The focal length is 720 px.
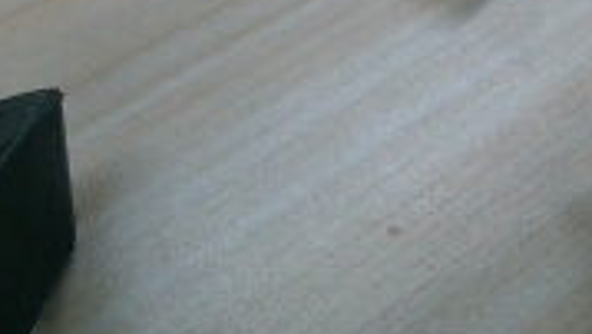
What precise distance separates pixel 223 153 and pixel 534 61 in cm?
5.2

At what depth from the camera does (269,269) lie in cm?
10.2

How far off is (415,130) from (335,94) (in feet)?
0.045

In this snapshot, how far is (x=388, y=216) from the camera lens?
0.105 meters

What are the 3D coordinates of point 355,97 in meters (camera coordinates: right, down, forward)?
(0.009, -0.011, 0.113)

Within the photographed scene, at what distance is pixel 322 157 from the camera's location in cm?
10.9

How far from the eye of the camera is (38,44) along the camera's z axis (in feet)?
0.380

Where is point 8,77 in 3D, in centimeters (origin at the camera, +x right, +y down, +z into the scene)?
(-4.6, -1.4, 11.3)

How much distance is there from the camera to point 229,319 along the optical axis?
3.92 inches

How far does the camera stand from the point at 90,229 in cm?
10.4

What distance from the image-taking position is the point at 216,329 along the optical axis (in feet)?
0.325

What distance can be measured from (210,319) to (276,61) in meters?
0.041

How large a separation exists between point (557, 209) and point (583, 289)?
0.012 meters

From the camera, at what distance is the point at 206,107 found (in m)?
0.112

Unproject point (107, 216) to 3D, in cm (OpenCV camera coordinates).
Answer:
(-2.7, 0.7, 10.5)

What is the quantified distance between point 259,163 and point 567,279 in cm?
4.7

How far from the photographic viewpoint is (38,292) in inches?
3.24
